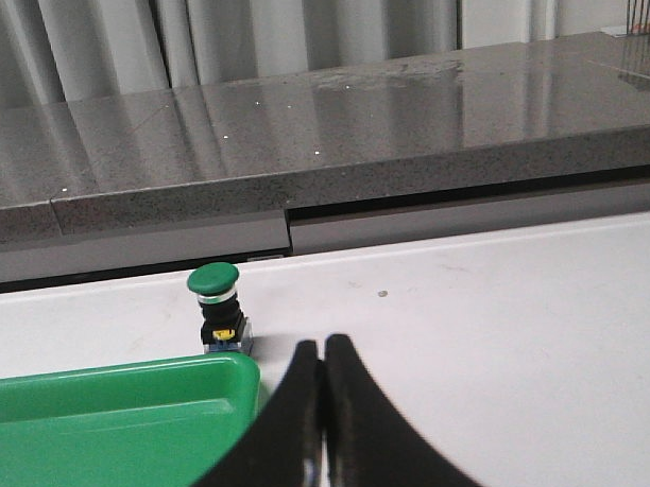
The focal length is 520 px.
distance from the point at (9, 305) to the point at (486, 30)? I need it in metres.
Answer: 0.939
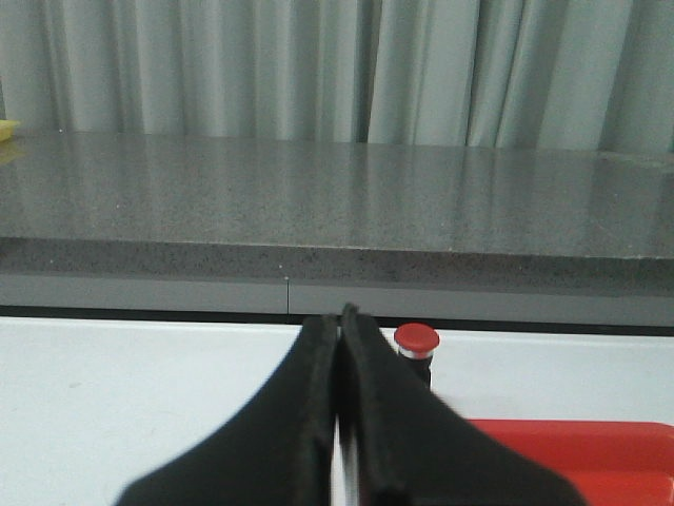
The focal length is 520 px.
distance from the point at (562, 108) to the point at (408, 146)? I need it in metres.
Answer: 0.352
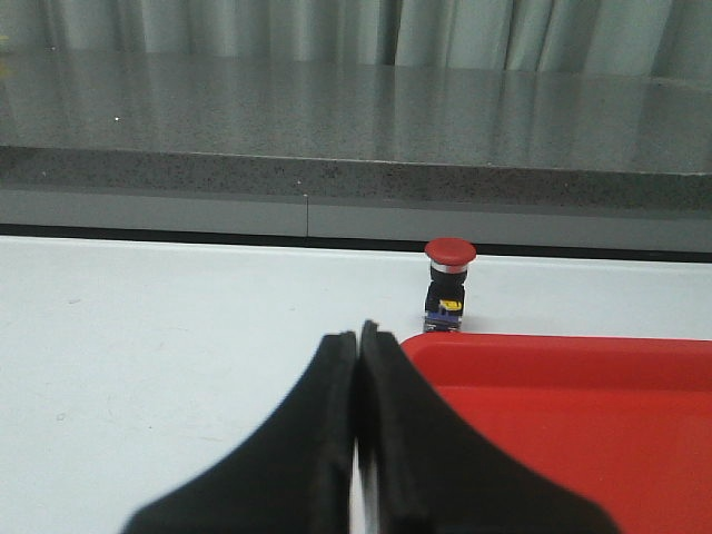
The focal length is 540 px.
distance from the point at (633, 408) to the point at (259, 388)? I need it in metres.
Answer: 0.253
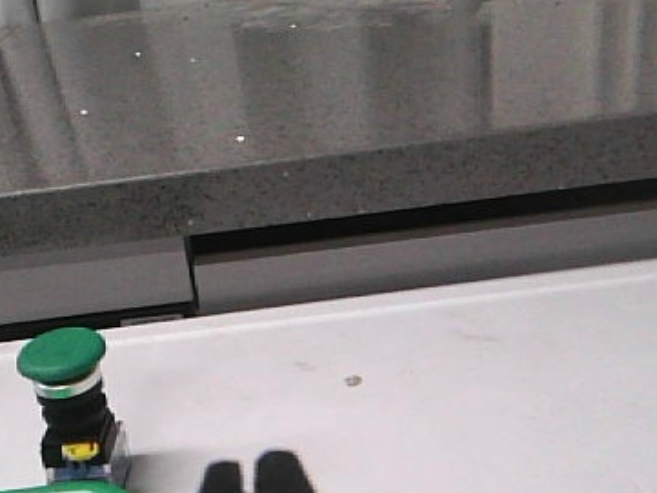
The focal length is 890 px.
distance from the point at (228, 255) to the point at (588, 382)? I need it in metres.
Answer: 0.218
